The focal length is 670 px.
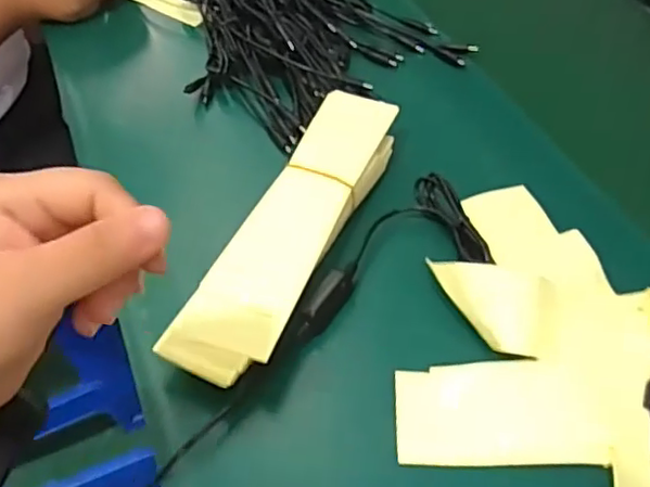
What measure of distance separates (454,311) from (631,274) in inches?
4.50

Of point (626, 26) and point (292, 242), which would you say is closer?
point (292, 242)

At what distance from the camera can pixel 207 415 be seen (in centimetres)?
37.3

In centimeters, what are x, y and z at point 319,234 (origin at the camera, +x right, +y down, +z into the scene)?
(-0.4, -0.5, 42.2)

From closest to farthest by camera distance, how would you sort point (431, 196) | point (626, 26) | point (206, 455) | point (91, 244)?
point (91, 244)
point (206, 455)
point (431, 196)
point (626, 26)

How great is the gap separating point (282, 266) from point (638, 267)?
0.734ft

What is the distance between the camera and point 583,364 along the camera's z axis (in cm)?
38.6

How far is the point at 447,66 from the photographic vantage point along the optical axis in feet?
1.92

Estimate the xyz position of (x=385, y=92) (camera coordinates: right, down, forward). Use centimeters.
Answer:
(5.1, -12.8, 56.8)

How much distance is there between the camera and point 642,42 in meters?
0.65

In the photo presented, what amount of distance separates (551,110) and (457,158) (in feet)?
0.92

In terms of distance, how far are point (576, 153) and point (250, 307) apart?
0.46 metres

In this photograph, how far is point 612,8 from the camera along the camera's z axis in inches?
26.81

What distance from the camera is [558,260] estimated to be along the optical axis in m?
0.43

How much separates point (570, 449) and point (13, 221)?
0.962ft

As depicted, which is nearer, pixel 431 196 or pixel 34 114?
pixel 431 196

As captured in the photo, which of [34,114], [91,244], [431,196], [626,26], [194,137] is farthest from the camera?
[34,114]

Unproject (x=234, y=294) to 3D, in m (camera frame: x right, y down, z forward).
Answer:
(-0.055, 0.031, 0.403)

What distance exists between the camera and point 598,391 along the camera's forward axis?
1.238ft

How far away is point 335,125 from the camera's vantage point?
19.47 inches

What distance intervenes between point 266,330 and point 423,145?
0.724ft

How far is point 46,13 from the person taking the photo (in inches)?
25.58

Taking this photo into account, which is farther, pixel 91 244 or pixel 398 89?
pixel 398 89
